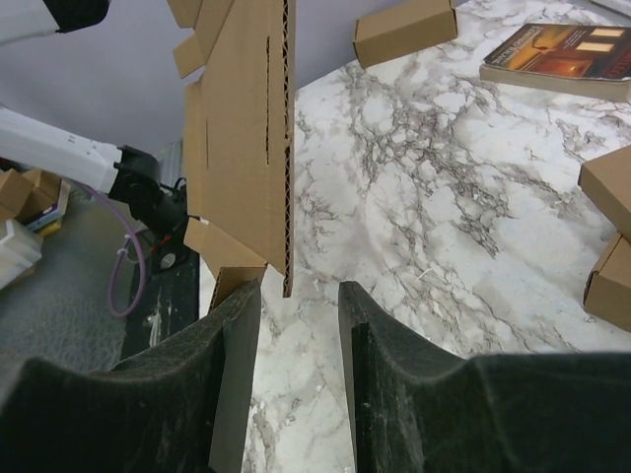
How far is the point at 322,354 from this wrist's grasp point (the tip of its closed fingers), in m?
0.301

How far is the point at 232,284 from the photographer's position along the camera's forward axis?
136 millimetres

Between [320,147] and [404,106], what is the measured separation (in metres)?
0.151

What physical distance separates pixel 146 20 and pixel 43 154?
0.352m

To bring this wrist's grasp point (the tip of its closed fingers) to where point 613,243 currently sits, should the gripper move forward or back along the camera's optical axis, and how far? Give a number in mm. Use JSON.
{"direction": "forward", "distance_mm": 163}

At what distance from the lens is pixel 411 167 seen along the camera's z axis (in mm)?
544

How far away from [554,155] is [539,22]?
309mm

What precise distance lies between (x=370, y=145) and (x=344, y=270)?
0.228m

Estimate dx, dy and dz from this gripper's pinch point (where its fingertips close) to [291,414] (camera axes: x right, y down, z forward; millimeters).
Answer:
(-20, 165, 254)

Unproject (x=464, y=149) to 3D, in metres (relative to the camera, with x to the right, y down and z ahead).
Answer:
(0.200, -0.121, 0.524)

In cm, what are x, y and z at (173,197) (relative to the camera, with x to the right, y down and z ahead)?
(-27.1, -7.7, 72.8)

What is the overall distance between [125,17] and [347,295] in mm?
799

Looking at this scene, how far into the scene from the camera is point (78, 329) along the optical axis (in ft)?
2.064

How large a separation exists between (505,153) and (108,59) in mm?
731

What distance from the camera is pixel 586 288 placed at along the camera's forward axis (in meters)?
0.330

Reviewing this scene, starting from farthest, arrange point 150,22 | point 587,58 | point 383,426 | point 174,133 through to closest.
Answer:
point 174,133
point 150,22
point 587,58
point 383,426

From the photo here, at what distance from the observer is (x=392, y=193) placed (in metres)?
0.528

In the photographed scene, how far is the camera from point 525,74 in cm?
53.5

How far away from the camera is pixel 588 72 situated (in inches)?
19.20

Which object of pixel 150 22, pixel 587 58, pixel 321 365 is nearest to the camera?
pixel 321 365

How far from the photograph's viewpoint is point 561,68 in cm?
51.3

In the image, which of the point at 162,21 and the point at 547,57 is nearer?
the point at 547,57

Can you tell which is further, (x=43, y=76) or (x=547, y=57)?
(x=43, y=76)

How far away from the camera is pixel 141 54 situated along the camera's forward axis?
0.748 metres

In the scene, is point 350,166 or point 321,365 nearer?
point 321,365

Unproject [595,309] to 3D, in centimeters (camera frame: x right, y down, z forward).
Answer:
(24.4, 6.3, 33.8)

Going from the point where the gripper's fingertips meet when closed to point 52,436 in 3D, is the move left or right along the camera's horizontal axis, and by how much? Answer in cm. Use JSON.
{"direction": "left", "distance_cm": 1.8}
